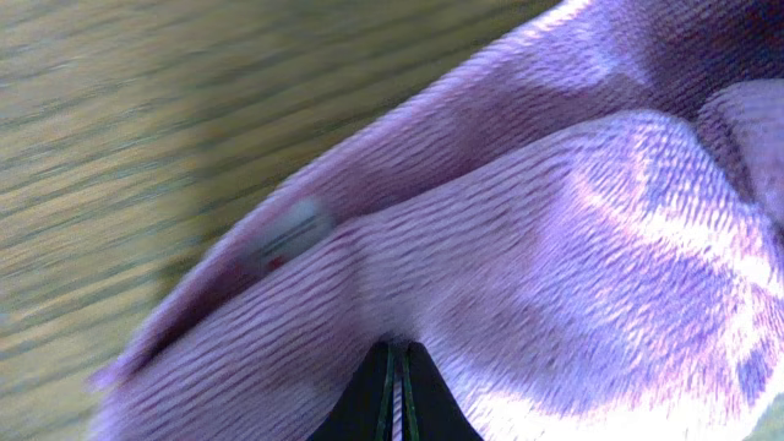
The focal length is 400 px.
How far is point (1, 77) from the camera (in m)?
0.09
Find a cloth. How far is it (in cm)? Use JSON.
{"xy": [551, 202], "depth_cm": 8.0}
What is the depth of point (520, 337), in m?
0.09
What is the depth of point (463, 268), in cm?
8.0
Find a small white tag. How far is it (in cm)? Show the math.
Location: (298, 230)
Edges: (253, 266), (323, 210)
Apparent size = sqrt((323 - 253)**2 + (266 - 210)**2) = 90 px
Actual size ~ 1.9 cm
Distance = focal length * actual size / apparent size = 400 * 1.9 / 90 = 8.4 cm
